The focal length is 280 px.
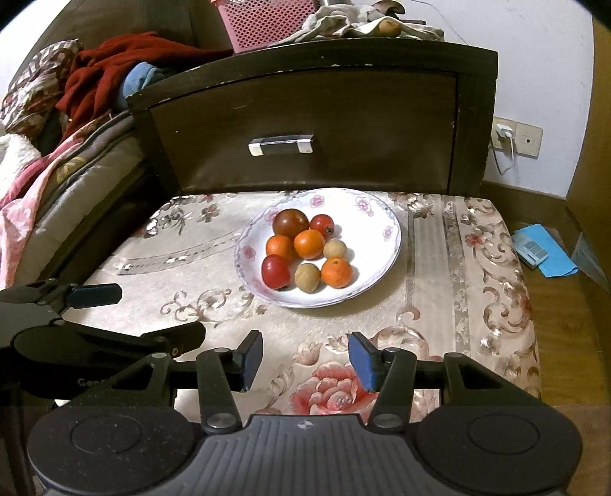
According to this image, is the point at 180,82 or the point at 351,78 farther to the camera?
the point at 180,82

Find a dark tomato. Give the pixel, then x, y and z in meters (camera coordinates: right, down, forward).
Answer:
[290, 222], at (-0.017, -0.052, 0.310)

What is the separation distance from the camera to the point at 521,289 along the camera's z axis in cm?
23.2

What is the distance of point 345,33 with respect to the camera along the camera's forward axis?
270mm

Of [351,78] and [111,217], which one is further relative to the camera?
[111,217]

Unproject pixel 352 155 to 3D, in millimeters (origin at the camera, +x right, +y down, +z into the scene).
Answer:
(60, -149, 347)

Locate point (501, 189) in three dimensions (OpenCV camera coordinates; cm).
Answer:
(55.5, -22.6, 64.4)

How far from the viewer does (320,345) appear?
24.9cm

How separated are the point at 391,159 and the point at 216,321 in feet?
0.95

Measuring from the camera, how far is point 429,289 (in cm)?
26.2

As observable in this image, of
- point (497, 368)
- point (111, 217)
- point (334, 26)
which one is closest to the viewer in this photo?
point (497, 368)

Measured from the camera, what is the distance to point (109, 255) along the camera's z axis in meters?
0.39

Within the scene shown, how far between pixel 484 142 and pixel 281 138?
262 mm

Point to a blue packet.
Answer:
(556, 257)

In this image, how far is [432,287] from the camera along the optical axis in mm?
263

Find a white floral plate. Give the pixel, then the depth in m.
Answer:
(374, 214), 0.317 m

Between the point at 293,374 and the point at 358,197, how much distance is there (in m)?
0.22

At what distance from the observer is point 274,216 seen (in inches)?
13.94

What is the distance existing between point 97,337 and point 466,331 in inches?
10.73

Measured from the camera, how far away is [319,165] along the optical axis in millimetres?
371
